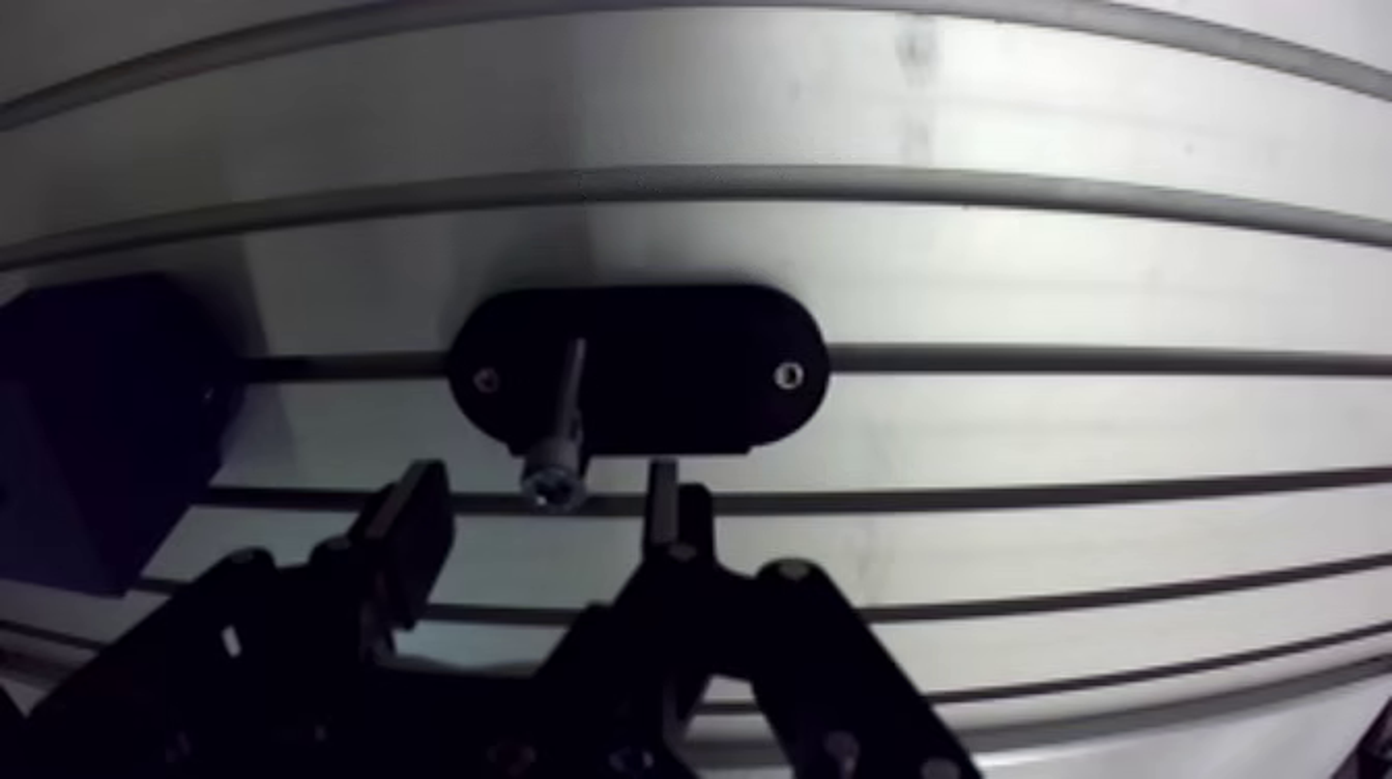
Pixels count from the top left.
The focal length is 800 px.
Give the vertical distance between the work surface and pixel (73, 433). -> 0.06 metres
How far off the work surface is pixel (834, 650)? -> 0.12 metres
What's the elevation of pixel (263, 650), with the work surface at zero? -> 0.13 metres
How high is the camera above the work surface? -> 0.20 metres
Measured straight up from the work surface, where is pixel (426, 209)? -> 0.00 metres
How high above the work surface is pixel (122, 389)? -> 0.04 metres
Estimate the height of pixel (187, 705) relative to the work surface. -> 0.14 metres
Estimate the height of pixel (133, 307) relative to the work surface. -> 0.02 metres
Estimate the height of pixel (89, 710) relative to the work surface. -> 0.15 metres
